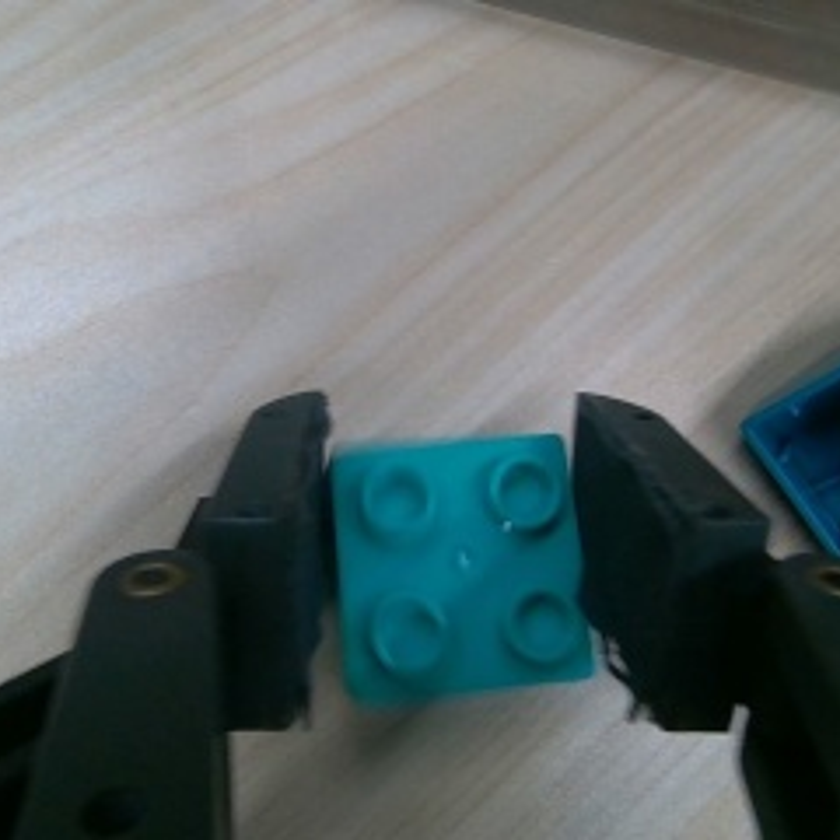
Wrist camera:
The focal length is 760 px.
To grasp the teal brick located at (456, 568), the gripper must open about 2.8 centimeters.
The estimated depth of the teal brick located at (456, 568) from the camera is 8.9 centimeters.
